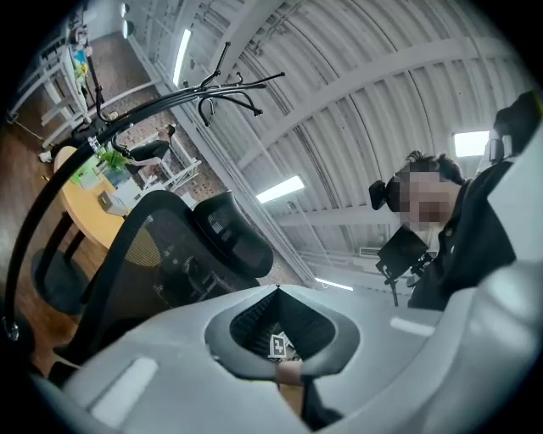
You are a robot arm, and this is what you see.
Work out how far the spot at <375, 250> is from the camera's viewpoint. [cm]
~199 cm
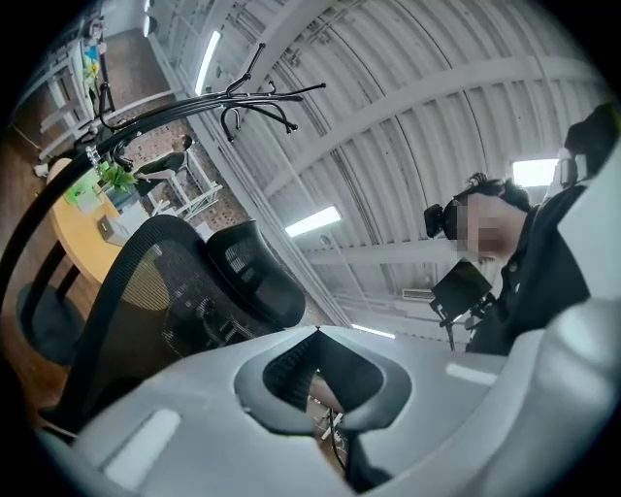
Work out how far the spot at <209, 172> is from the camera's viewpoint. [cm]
~227 cm
